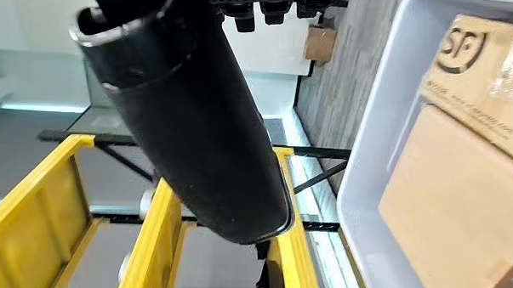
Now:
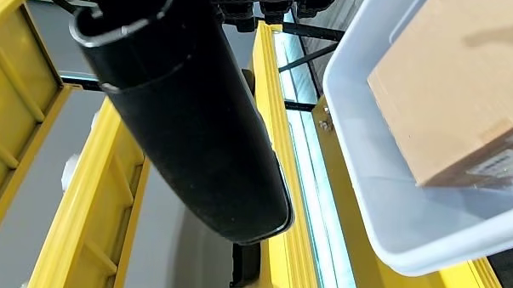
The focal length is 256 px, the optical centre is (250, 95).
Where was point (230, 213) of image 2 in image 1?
on the gripper
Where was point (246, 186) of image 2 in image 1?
on the gripper
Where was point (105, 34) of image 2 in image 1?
on the gripper
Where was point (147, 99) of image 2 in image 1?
on the gripper
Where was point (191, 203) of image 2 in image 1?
on the gripper
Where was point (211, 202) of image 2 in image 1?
on the gripper
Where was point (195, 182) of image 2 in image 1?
on the gripper
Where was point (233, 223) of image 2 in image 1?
on the gripper
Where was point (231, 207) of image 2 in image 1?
on the gripper
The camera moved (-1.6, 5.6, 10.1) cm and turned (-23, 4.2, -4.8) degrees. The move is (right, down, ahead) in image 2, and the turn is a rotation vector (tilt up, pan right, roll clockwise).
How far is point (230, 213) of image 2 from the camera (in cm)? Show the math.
Same point in image 1: it moves with the camera, so can't triangulate
Depth ≈ 8.6 cm
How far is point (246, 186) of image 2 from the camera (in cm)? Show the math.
Same point in image 1: it moves with the camera, so can't triangulate
Depth ≈ 8.2 cm
